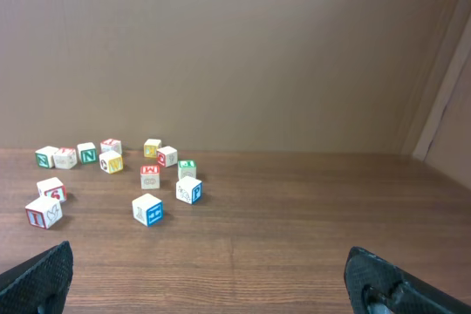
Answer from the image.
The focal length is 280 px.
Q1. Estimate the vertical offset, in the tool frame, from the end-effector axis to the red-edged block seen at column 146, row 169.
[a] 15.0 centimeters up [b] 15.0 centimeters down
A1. b

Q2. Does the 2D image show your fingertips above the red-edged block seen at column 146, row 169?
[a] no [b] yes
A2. a

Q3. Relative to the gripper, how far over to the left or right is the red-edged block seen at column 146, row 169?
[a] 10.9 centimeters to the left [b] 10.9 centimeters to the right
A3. a

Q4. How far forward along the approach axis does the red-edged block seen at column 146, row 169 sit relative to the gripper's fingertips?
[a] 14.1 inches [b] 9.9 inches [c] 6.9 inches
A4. a

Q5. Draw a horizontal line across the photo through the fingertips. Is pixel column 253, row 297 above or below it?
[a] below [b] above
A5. a

